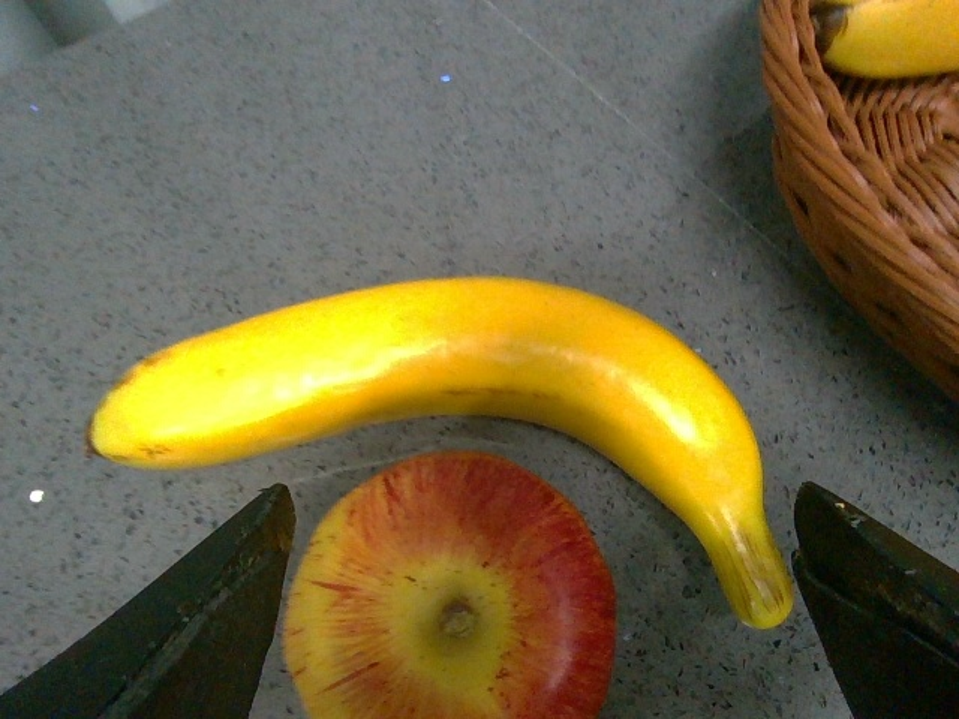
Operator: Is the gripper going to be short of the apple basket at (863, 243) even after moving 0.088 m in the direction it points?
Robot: Nope.
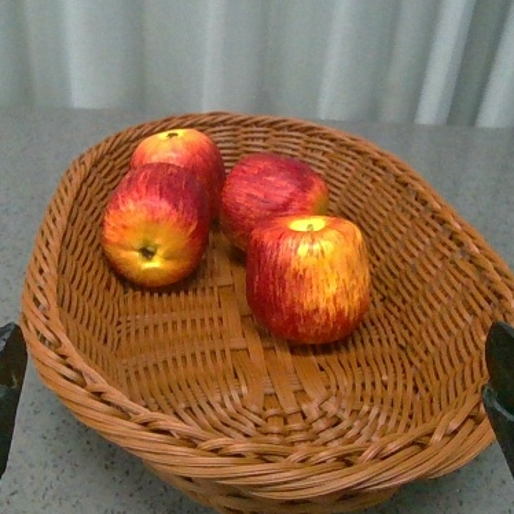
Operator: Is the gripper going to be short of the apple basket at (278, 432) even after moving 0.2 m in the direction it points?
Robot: Nope.
